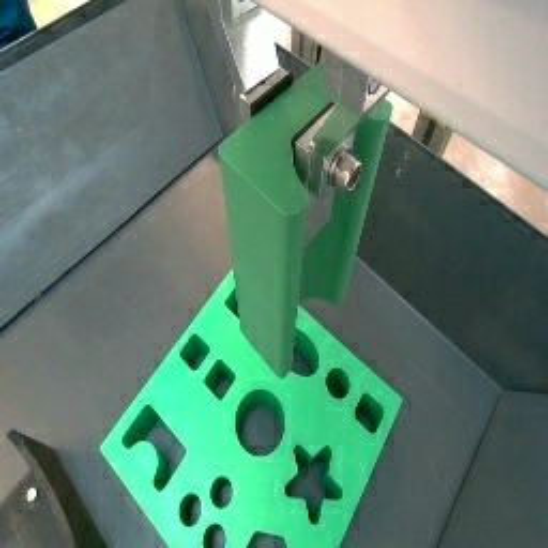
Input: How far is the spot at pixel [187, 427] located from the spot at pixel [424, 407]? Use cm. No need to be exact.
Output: 28
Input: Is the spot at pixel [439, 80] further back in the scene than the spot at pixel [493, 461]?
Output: no
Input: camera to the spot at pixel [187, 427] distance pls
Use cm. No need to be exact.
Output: 35
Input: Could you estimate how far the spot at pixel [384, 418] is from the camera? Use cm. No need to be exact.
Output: 35
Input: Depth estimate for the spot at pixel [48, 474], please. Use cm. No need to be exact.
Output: 33
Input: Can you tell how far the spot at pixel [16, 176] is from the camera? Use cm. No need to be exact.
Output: 43
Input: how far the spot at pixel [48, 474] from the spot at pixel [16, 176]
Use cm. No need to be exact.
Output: 29
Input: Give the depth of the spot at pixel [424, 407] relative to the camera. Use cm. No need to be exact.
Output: 41
